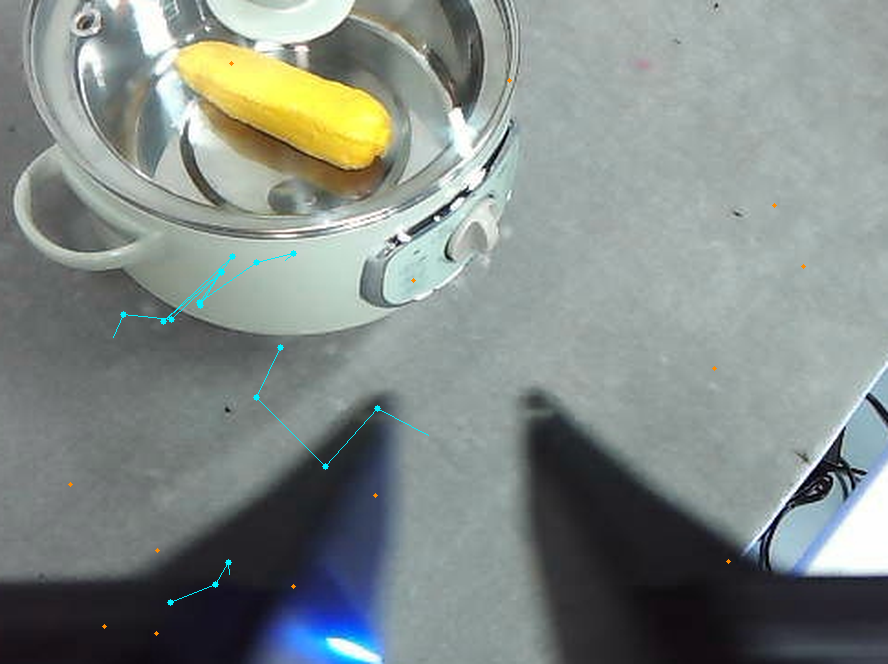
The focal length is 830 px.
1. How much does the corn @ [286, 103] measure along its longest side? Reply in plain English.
About 5.1 inches.
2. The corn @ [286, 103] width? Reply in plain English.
Just about 1.6 inches.
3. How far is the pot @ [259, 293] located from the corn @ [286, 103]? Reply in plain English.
Approximately 4.3 inches.
